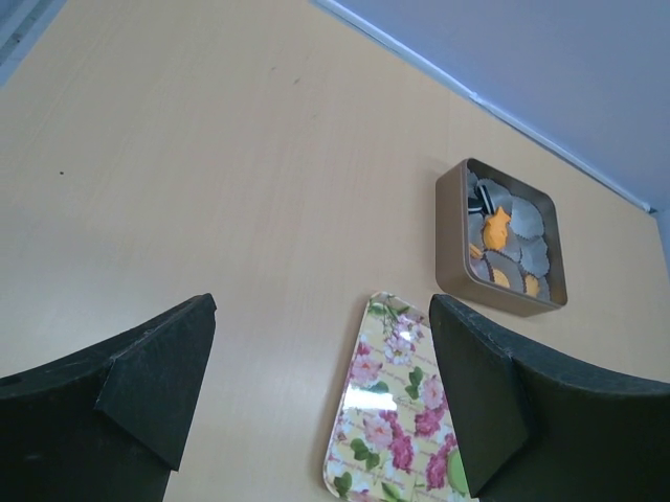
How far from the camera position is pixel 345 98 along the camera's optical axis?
553mm

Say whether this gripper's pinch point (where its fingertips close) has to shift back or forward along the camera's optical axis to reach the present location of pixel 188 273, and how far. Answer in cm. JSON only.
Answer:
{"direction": "forward", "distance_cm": 23.1}

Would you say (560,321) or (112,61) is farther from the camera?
(560,321)

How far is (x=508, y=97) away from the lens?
71.5cm

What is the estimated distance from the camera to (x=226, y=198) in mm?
423

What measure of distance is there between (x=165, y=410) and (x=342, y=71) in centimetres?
55.2

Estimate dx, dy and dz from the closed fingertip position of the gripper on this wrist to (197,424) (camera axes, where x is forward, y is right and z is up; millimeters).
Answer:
(193, -112, -124)

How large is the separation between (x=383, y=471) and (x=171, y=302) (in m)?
0.261

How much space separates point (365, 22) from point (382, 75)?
0.099 meters

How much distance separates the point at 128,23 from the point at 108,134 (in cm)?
14.4

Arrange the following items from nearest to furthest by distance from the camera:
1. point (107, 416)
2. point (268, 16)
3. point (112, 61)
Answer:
point (107, 416) < point (112, 61) < point (268, 16)

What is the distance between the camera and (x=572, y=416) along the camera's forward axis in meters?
0.061

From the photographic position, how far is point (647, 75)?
636 millimetres

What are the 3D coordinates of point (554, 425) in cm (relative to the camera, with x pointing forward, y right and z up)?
(6.6, 3.5, -2.8)

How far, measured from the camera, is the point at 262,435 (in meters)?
0.363

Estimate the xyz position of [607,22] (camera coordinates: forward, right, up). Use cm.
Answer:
(57.7, 38.4, 33.4)

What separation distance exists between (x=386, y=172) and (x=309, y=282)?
0.201m

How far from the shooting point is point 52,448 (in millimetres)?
66

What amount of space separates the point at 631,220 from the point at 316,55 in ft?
2.343

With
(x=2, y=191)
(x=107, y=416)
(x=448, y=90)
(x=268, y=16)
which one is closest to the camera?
(x=107, y=416)

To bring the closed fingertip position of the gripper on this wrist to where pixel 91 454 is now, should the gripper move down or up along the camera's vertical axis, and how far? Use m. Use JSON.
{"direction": "down", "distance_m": 0.021}

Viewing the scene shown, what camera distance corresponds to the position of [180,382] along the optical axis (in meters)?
0.118

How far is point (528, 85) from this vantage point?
686 millimetres

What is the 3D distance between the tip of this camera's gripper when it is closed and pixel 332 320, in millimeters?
288

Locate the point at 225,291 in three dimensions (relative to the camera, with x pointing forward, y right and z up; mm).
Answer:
(390, -107, -33)

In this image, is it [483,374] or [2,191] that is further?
[2,191]

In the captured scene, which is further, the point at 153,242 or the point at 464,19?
the point at 464,19
